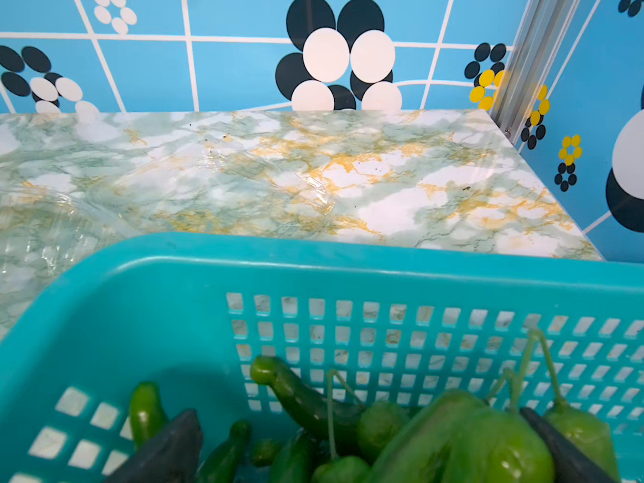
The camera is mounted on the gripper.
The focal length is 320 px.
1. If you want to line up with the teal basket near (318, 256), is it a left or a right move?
Left.
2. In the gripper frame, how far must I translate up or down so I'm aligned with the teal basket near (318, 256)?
Up: 1.4 in.
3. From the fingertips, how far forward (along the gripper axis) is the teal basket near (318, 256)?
Around 1.4 in.
